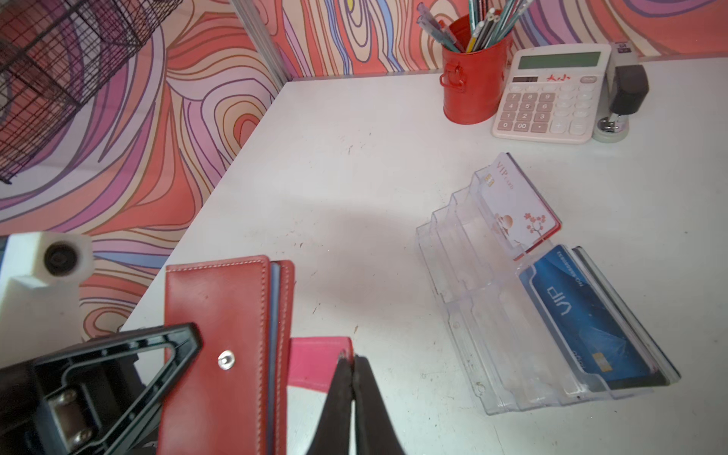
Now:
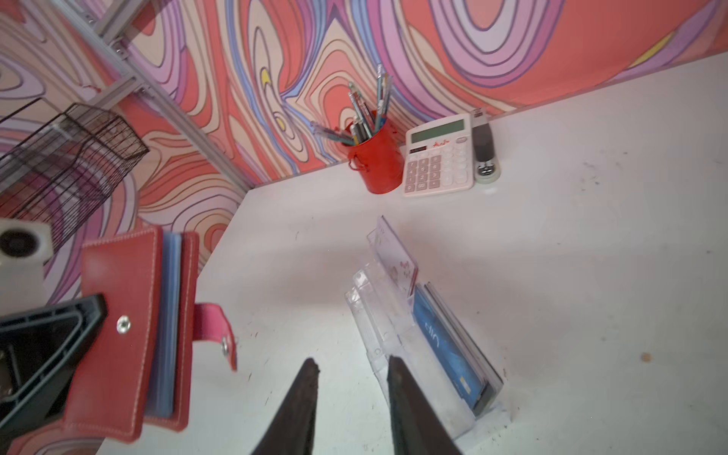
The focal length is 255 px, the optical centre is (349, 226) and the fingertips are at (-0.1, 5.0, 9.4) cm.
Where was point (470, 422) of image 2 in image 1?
[574, 390]
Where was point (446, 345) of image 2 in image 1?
[587, 318]
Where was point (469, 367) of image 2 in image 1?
[633, 352]
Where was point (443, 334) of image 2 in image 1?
[589, 306]
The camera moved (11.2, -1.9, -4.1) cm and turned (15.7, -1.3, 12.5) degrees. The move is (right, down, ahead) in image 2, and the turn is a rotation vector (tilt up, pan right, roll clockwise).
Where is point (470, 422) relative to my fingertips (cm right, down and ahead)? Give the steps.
Match in image 1: (574, 390)
Lens distortion: small
Without the rotation = (574, 390) rotated by (-15.7, 1.3, -12.5) degrees = (685, 444)
Shift in x = 685 - 470 = 215 px
Pixels from centre = 685 - 349 = 336 px
Depth = (focal length * move right - pixels from centre * move ahead) / shift = (255 * 11.2 - 336 * (-4.1)) / 215 = (2856 - (-1377.6)) / 215 = 4233.6 / 215 = 19.7 cm
Right of the camera ~ 9.5 cm
Down from the camera ~ 14.3 cm
From the fingertips = (right, down, depth) - fingertips = (9.5, 14.3, 19.7) - (-0.1, 5.0, 9.4) = (9.6, 9.3, 10.3) cm
Would closing now pinch that exact spot? no
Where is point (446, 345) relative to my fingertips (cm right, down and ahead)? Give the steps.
Match in image 1: (587, 318)
Lens distortion: small
Without the rotation = (587, 318) rotated by (-15.7, 1.3, -12.5) degrees = (653, 344)
Shift in x = 653 - 446 = 207 px
Pixels from centre = 653 - 349 = 304 px
Depth = (focal length * move right - pixels from centre * move ahead) / shift = (255 * 11.2 - 304 * (-4.1)) / 207 = (2856 - (-1246.4)) / 207 = 4102.4 / 207 = 19.8 cm
Right of the camera ~ 7.6 cm
Down from the camera ~ 8.7 cm
From the fingertips = (right, down, depth) - fingertips = (7.6, 8.7, 19.8) - (-0.1, 5.0, 9.4) = (7.7, 3.7, 10.4) cm
Would closing now pinch that exact spot? no
